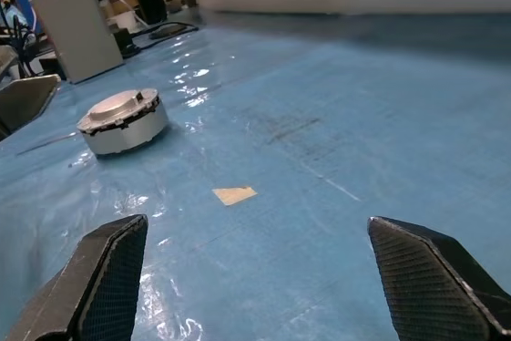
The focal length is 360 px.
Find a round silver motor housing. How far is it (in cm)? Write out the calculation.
Position in the image: (127, 119)
Edges: (85, 138), (163, 104)
Size in pixels = sqrt((163 - 85)^2 + (138 - 104)^2) = 85 px
Actual size: about 8.5 cm
Depth = focal length * actual size / size in pixels = 360 * 8.5 / 85 = 36.0 cm
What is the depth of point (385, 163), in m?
0.247
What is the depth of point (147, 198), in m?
0.295
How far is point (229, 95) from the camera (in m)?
0.440
